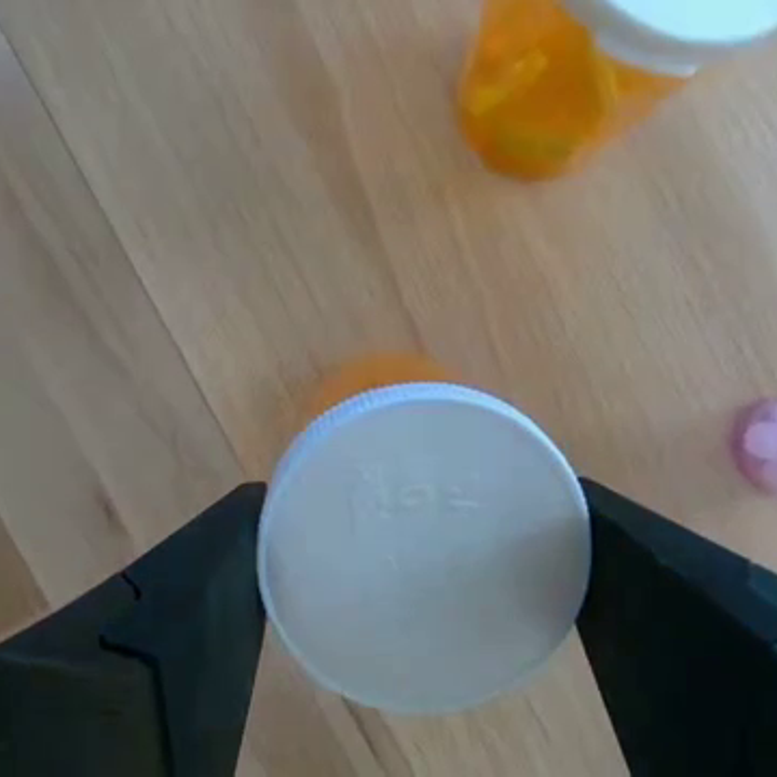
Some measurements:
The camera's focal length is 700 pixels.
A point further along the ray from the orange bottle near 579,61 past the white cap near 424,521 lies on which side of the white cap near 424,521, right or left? Left.
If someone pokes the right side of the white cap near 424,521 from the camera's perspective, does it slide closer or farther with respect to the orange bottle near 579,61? Farther.
